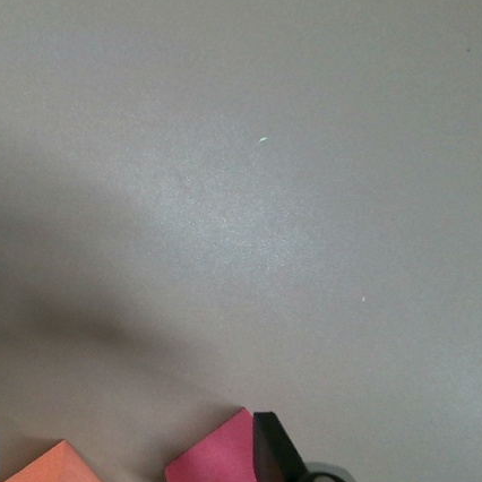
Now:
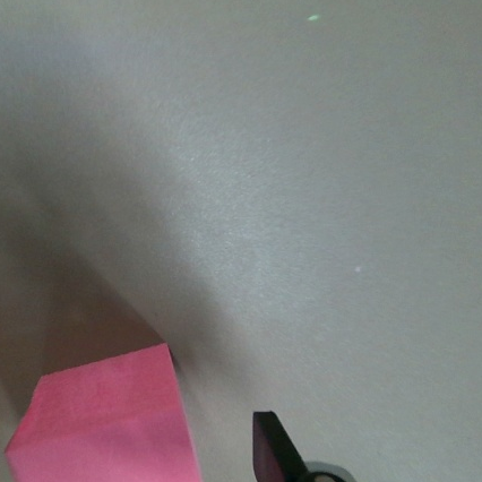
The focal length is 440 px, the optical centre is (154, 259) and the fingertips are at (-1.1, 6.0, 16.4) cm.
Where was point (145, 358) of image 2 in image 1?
[236, 426]
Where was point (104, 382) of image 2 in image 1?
[218, 461]
